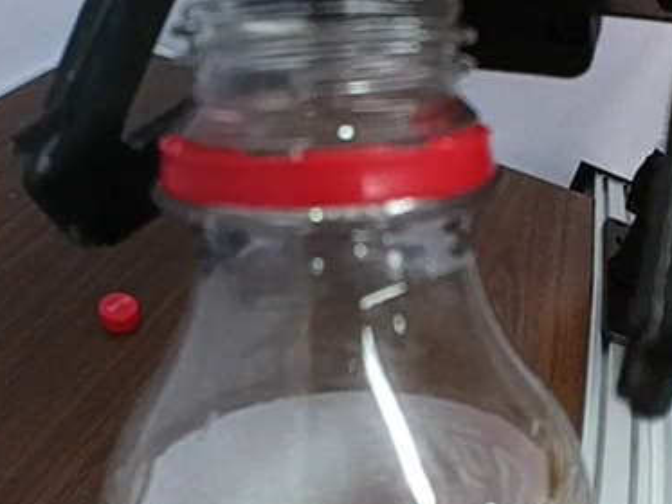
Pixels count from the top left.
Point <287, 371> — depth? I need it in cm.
6.7cm

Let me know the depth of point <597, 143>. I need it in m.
0.712m

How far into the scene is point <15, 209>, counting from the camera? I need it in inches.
19.6in

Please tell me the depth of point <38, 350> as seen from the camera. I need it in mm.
390mm

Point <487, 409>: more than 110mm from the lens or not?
no

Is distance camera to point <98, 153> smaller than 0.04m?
no

